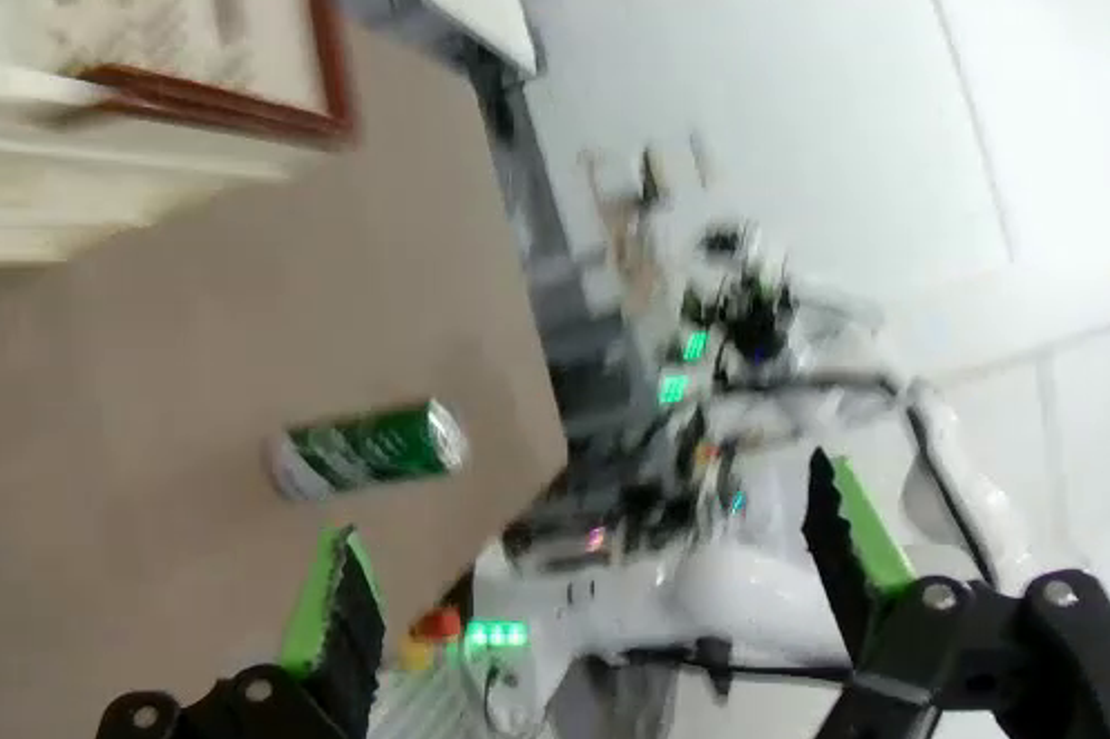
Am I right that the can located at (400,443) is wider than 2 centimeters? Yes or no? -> Yes.
